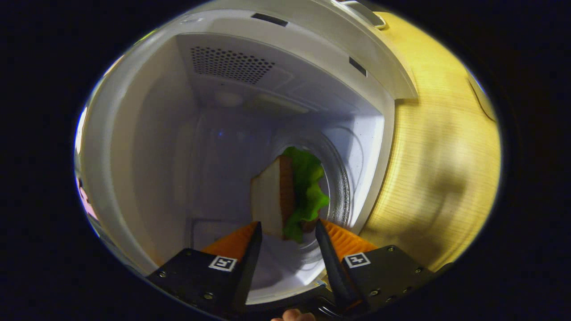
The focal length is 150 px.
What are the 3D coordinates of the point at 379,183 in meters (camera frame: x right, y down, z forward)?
(0.107, 0.025, 0.137)

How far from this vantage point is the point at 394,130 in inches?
5.54

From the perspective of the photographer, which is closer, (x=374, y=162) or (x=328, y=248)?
(x=328, y=248)

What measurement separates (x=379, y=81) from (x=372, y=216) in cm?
19.0

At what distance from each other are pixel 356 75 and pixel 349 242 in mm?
149

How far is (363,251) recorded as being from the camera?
0.238ft

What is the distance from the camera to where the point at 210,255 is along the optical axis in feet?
0.206

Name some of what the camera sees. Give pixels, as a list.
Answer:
- glass turntable (348, 178)
- microwave (146, 133)
- sandwich (290, 191)

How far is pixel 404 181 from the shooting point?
13.1 cm

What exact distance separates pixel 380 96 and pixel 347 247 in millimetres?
153

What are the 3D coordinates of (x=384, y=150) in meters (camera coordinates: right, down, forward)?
(0.104, -0.015, 0.124)

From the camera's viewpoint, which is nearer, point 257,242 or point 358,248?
point 358,248

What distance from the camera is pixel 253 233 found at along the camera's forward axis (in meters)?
0.108

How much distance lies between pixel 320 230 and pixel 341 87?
141 mm

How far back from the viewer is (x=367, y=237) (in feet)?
0.520

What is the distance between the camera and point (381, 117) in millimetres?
111

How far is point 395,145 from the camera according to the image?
0.142 m
